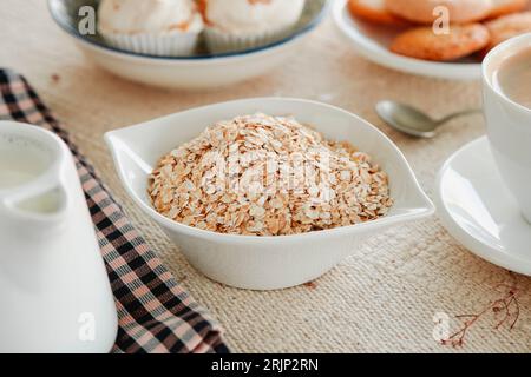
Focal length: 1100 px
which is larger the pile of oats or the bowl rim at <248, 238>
The bowl rim.
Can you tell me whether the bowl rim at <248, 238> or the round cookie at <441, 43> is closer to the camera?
The bowl rim.
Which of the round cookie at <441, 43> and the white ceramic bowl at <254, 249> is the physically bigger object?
The white ceramic bowl.
